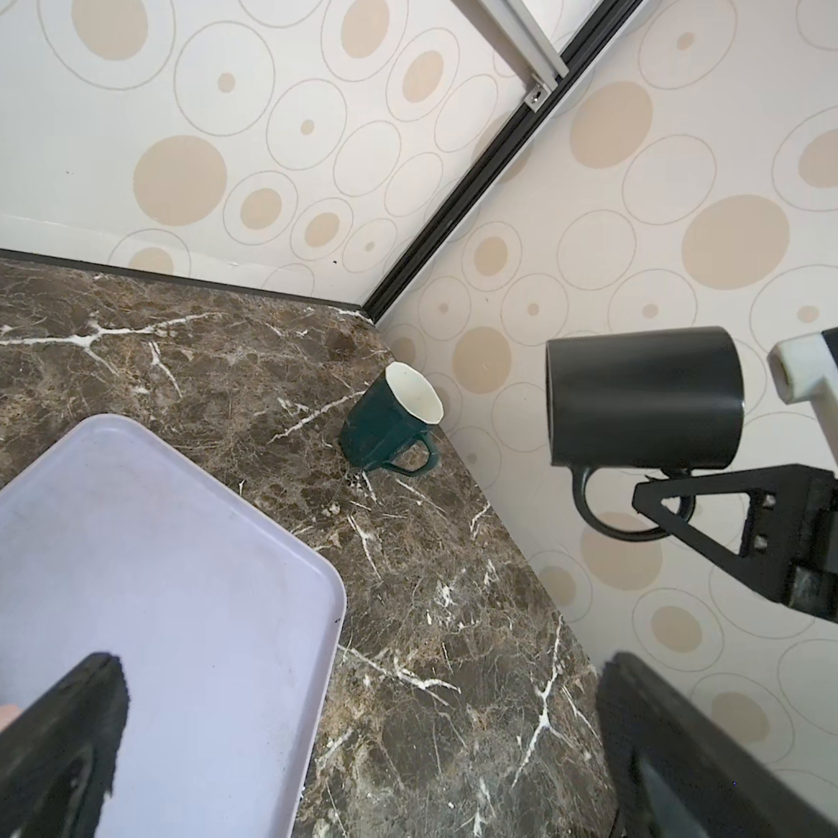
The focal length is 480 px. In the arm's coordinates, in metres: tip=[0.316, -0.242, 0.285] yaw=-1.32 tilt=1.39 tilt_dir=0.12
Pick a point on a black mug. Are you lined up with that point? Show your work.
Black mug: at (647, 393)
Going straight down, the gripper lands: below the image
Error right in the image ≈ 0.174 m
Error up in the image ≈ 0.174 m
Image right, in the arm's axes = (cos(yaw), sin(yaw)) = (cos(-1.32), sin(-1.32)) = (0.248, -0.969)
Image up, in the arm's axes = (-sin(yaw), cos(yaw)) = (0.969, 0.248)
Move = error right × image right + error up × image up = 0.174 × (0.248, -0.969) + 0.174 × (0.969, 0.248) = (0.212, -0.125) m
New position = tip + move = (0.316, -0.242) + (0.212, -0.125) = (0.528, -0.367) m
Length of the move = √(0.212² + (-0.125)²) = 0.246 m
Lined up (within 0.02 m)? 0.246 ≥ 0.02, so no
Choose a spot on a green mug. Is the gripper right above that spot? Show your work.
Green mug: at (392, 417)
Going straight down, the gripper lands: below the image
Error right in the image ≈ 0.173 m
Error up in the image ≈ 0.357 m
Image right, in the arm's axes = (cos(yaw), sin(yaw)) = (cos(-1.32), sin(-1.32)) = (0.248, -0.969)
Image up, in the arm's axes = (-sin(yaw), cos(yaw)) = (0.969, 0.248)
Move = error right × image right + error up × image up = 0.173 × (0.248, -0.969) + 0.357 × (0.969, 0.248) = (0.389, -0.079) m
New position = tip + move = (0.316, -0.242) + (0.389, -0.079) = (0.705, -0.321) m
Length of the move = √(0.389² + (-0.079)²) = 0.397 m
Lined up (within 0.02 m)? 0.397 ≥ 0.02, so no
